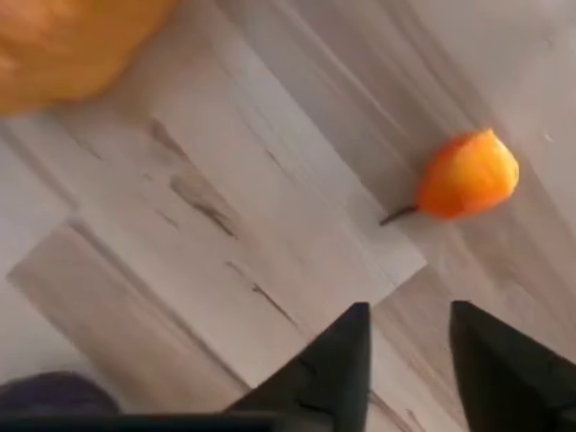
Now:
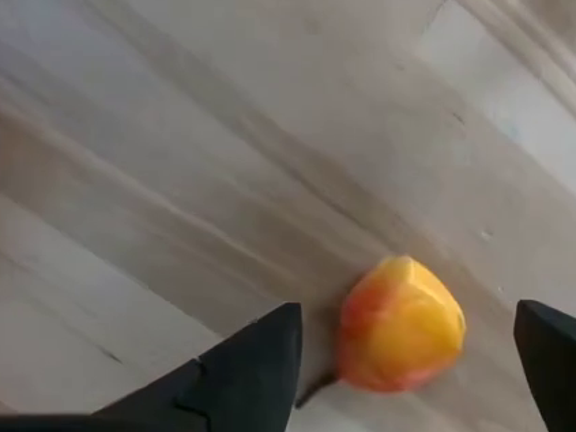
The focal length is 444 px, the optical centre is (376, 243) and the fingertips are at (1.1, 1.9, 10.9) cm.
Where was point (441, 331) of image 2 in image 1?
[501, 175]
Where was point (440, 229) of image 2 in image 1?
[515, 123]
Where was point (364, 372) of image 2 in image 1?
[436, 199]
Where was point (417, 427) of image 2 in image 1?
[460, 267]
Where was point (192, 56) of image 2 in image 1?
out of view
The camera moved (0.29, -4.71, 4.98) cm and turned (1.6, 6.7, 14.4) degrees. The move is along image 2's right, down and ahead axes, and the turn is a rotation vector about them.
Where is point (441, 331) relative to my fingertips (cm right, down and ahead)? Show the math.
Same point in image 1: (501, 175)
Lens distortion: small
Without the rotation = (501, 175) rotated by (-1.6, -6.7, -14.4) degrees = (428, 167)
Disparity in y = 167 - 331 = -164 px
Pixels from centre = 167 - 243 = -76 px
Depth = (focal length × move down - pixels from centre × move ahead) / disparity = (444 × (-4.71) - (-76) × 4.98) / (-164) = (-2091.24 - (-378.48)) / (-164) = -1712.76 / (-164) = 10.4 cm
Right of the camera = (x - centre x) × depth / focal length = (441 - 376) × 10.4 / 444 = 1.5 cm
Down from the camera = (y - centre y) × depth / focal length = (331 - 243) × 10.4 / 444 = 2.1 cm
Offset = (right, down, depth) - fingertips = (1.5, 2.1, 10.4) - (1.1, 1.9, 10.9) = (0.4, 0.2, -0.5) cm
Between the fingers? yes
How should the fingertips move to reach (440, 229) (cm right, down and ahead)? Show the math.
Same point in image 1: (515, 123)
Lens distortion: small
Without the rotation = (515, 123) rotated by (-1.6, -6.7, -14.4) degrees = (428, 116)
Disparity in y = 116 - 229 = -113 px
Pixels from centre = 116 - 243 = -127 px
Depth = (focal length × move down - pixels from centre × move ahead) / disparity = (444 × (-4.71) - (-127) × 4.98) / (-113) = (-2091.24 - (-632.46)) / (-113) = -1458.78 / (-113) = 12.9 cm
Right of the camera = (x - centre x) × depth / focal length = (440 - 376) × 12.9 / 444 = 1.9 cm
Down from the camera = (y - centre y) × depth / focal length = (229 - 243) × 12.9 / 444 = -0.4 cm
Offset = (right, down, depth) - fingertips = (1.9, -0.4, 12.9) - (1.1, 1.9, 10.9) = (0.8, -2.3, 2.0) cm
Between the fingers? no
